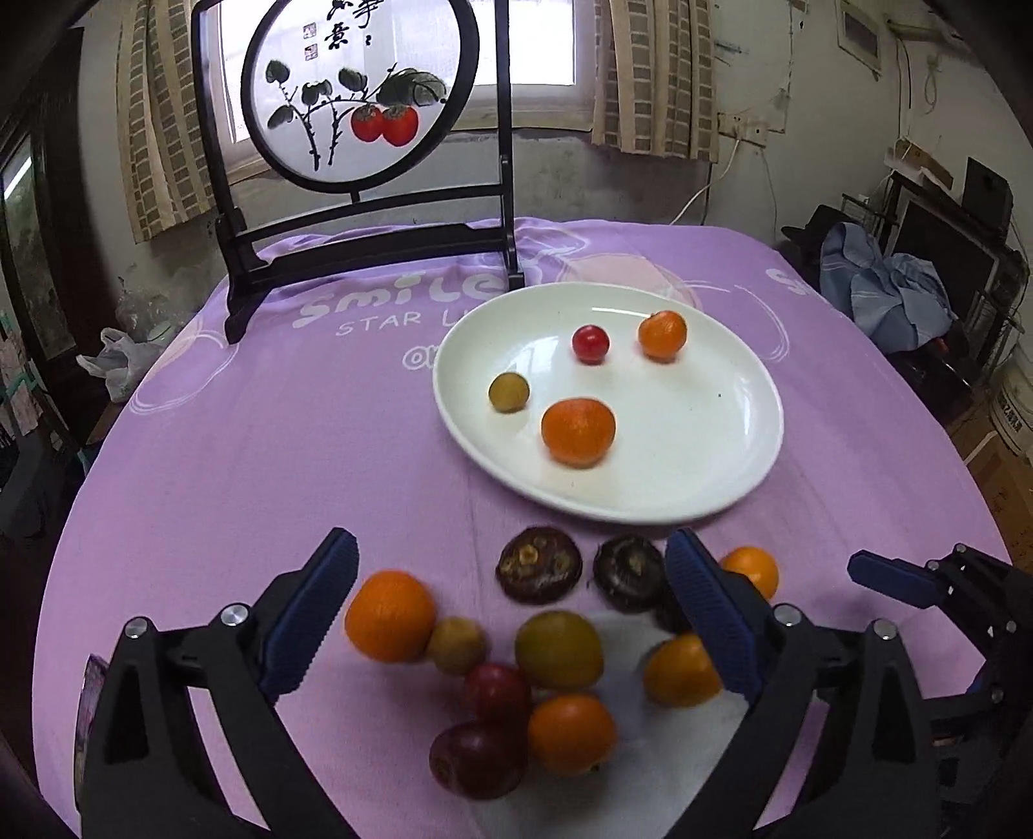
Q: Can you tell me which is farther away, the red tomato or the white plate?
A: the red tomato
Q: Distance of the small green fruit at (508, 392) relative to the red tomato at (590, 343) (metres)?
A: 0.084 m
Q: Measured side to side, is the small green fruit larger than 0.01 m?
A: yes
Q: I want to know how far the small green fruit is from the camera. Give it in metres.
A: 0.263 m
